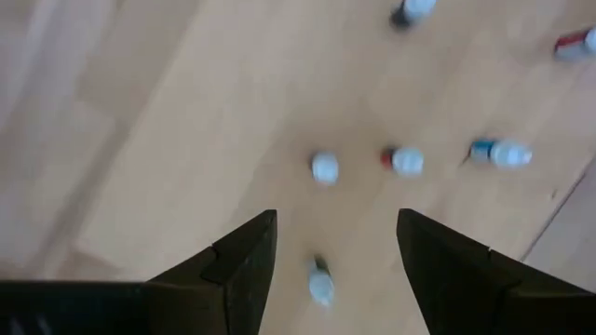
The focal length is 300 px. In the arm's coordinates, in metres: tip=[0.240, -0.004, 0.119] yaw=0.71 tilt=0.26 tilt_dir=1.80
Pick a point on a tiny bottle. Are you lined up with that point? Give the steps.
Tiny bottle: at (507, 154)
Spot straight below the gripper: (293, 176)
Gap right in the image ~ 0.150 m
Gap up in the image ~ 0.018 m
Image right, in the arm's axes = (cos(yaw), sin(yaw)) = (cos(0.71), sin(0.71)) = (0.758, 0.652)
Image up, in the arm's axes = (-sin(yaw), cos(yaw)) = (-0.652, 0.758)
Move = gap right * image right + gap up * image up = 0.150 * (0.758, 0.652) + 0.018 * (-0.652, 0.758) = (0.102, 0.111) m
Goal = tip + move = (0.240, -0.004) + (0.102, 0.111) = (0.342, 0.107) m
Distance to move = sqrt(0.102**2 + 0.111**2) = 0.151 m
Lined up (within 0.02 m)? 0.151 >= 0.02, so no
